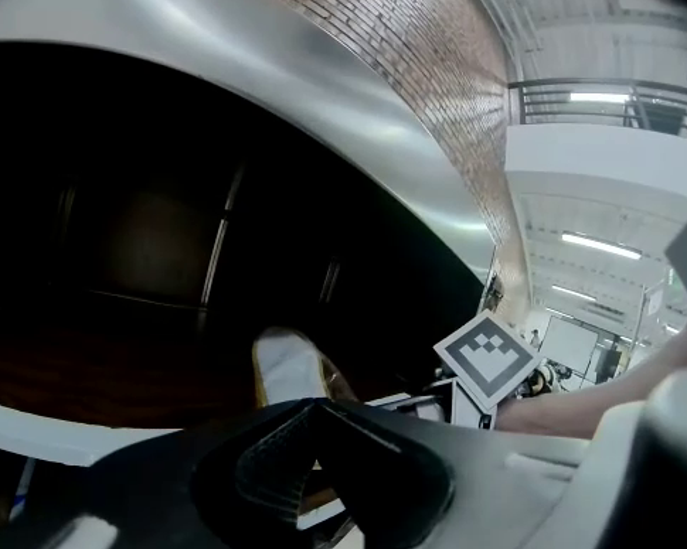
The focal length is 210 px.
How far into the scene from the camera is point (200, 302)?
0.44m

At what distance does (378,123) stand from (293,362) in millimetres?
286

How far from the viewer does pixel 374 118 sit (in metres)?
0.14

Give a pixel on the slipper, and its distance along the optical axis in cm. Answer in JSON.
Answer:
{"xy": [288, 367], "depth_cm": 26.9}

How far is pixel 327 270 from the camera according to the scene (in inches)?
26.36

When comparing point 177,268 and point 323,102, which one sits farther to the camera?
point 177,268

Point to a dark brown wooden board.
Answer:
(98, 367)

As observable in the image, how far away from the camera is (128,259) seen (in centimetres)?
32.2

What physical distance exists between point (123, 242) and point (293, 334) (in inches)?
16.38

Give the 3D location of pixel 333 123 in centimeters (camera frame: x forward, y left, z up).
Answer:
(12.1, 0.4, 9.5)

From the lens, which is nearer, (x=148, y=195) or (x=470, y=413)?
(x=470, y=413)

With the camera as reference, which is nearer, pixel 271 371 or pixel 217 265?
pixel 271 371

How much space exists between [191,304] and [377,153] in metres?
0.50

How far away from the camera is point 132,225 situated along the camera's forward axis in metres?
0.32

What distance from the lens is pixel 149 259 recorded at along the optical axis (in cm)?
35.2

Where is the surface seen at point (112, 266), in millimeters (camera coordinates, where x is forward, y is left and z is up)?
(302, 484, 32)

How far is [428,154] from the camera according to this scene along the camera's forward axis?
0.18m

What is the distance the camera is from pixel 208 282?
0.45 m

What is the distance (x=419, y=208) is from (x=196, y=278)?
1.557 feet
